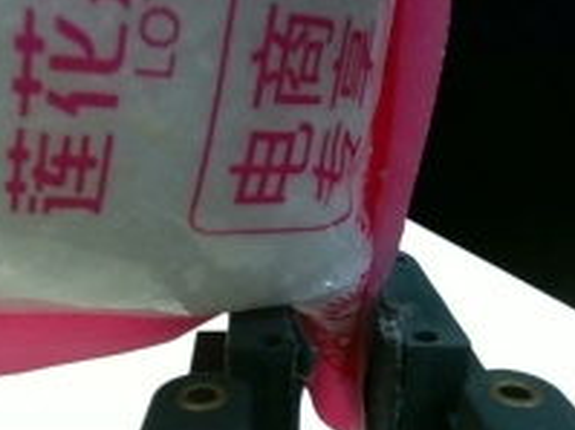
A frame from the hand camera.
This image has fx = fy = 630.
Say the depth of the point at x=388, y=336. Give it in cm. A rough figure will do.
The camera is 8cm from the point at x=388, y=336.
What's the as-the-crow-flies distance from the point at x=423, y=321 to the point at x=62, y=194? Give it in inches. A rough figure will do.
Around 2in, point to point.
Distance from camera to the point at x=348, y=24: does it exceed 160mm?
no
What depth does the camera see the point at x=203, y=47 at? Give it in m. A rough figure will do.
Depth: 0.06m.
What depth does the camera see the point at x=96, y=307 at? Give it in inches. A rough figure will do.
Estimated at 3in.
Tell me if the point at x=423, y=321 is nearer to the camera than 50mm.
no
